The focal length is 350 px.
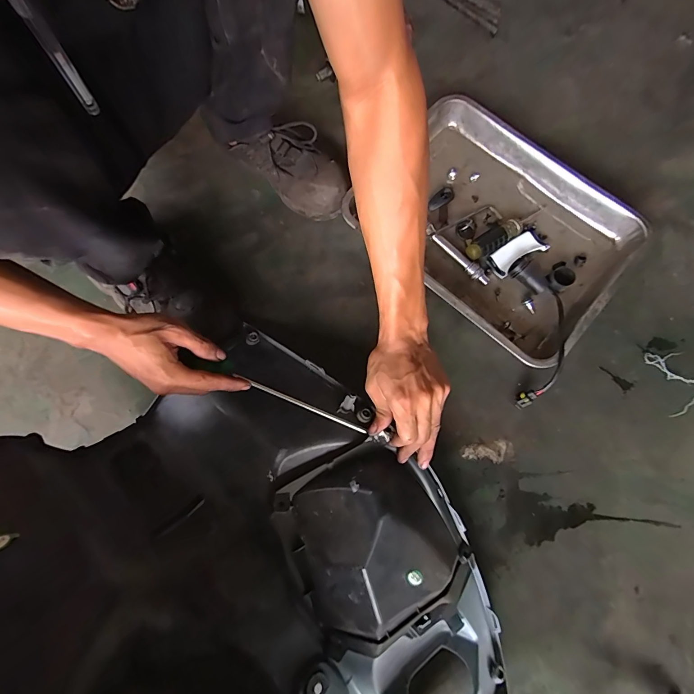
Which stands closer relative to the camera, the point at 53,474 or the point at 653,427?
the point at 53,474

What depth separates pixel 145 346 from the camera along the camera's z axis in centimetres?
37.0

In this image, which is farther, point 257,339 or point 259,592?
point 257,339

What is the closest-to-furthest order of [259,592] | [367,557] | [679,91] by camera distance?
[367,557] < [259,592] < [679,91]

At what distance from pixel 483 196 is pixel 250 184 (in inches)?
15.16

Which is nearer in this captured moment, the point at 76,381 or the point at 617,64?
the point at 76,381

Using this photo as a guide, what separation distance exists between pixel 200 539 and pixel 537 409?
478mm

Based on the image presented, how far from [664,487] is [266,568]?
0.536 meters

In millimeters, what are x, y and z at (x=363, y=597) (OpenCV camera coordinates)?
(17, 257, 362)

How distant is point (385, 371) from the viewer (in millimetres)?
381

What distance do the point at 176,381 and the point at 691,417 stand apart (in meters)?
0.684

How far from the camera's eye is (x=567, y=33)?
0.669 metres

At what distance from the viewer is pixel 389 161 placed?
1.040 feet

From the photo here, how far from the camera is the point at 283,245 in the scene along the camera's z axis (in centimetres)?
58.0

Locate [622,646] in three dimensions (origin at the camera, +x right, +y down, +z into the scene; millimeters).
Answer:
(348, 378, 447)

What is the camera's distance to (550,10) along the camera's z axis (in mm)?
687

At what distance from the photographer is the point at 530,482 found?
48.7 cm

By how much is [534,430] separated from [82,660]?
530 millimetres

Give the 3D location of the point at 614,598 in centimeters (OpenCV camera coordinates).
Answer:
(34.8, 32.7, 46.0)

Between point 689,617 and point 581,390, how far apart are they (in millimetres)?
307

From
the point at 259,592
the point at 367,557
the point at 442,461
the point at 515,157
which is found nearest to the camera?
the point at 367,557

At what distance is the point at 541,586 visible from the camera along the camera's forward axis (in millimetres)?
462

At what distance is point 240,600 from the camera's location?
1.275 ft
